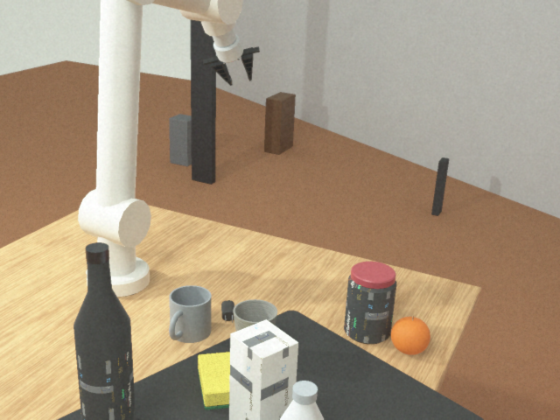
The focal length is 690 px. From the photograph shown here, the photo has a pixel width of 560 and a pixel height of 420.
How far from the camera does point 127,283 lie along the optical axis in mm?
1359

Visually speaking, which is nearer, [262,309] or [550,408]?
[262,309]

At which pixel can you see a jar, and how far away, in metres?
(370, 302), 1.214 metres

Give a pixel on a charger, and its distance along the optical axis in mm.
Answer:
(227,311), 1298 mm

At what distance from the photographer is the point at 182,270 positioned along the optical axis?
1.481m

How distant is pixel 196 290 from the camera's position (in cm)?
127.3

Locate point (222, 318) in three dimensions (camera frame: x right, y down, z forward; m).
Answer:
(-0.108, 0.204, 1.302)

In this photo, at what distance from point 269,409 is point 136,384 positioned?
0.297 metres

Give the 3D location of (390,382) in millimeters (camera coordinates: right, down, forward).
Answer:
(184, 288, 1149)

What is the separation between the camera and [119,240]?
1.313 m

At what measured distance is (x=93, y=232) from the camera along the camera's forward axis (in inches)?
52.93

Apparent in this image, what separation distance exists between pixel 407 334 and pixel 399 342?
0.021 m

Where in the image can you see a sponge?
(214, 380)

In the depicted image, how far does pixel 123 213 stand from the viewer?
4.274 ft

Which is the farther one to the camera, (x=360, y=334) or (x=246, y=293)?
(x=246, y=293)

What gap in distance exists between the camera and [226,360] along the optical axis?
3.710 feet

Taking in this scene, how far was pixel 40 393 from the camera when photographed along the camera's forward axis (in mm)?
1091

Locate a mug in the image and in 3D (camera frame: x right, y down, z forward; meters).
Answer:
(190, 318), at (-0.158, 0.190, 1.215)

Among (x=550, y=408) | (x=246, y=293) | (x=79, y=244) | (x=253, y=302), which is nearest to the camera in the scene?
(x=253, y=302)

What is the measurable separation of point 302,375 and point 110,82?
0.621m

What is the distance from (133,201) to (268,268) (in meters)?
0.347
